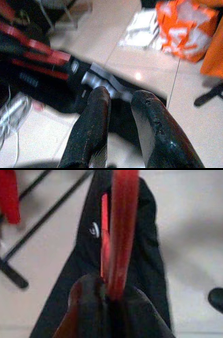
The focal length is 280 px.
3D dist the point at [7, 271] to the point at [205, 287] = 0.586 metres
depth reading for the point at [116, 236] = 0.066 metres
extra depth of the point at [5, 187] over the point at [128, 324] = 0.622 metres
the point at [179, 177] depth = 0.937 metres
the point at [7, 271] camera range = 0.834 metres
the point at [205, 287] distance from lens = 0.793 metres
